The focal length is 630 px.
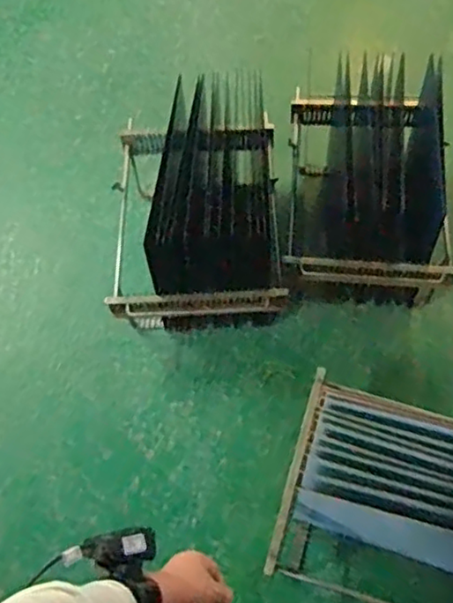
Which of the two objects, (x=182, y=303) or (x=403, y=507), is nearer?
(x=403, y=507)

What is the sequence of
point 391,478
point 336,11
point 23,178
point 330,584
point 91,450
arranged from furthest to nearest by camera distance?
point 336,11
point 23,178
point 91,450
point 330,584
point 391,478

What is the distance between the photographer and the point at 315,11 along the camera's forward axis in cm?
209.3

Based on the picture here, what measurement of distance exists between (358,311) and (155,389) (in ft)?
1.827

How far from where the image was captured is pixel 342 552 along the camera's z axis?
53.90 inches

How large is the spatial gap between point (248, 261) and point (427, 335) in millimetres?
516

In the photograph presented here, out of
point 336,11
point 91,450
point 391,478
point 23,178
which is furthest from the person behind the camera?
point 336,11

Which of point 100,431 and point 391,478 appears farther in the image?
point 100,431

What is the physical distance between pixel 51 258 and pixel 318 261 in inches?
30.48

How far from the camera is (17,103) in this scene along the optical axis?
6.756 feet

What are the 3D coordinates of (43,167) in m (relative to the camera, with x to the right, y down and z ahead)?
(-0.548, -0.407, 1.912)

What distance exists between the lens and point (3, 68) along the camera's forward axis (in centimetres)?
211.8

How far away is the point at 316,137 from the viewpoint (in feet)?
5.847

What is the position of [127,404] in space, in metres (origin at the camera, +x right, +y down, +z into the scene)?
(-0.240, 0.247, 1.592)

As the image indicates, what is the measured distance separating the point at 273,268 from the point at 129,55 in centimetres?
104.1

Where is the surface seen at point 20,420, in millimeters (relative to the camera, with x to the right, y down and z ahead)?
(-497, 283, 1598)

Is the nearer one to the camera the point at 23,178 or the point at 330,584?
the point at 330,584

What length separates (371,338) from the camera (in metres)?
1.636

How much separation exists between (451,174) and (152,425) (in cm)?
121.7

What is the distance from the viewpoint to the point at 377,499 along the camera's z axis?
4.017ft

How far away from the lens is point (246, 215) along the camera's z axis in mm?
1501

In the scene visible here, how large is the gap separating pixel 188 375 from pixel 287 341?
265 mm

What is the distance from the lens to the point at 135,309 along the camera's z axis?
1.495 m
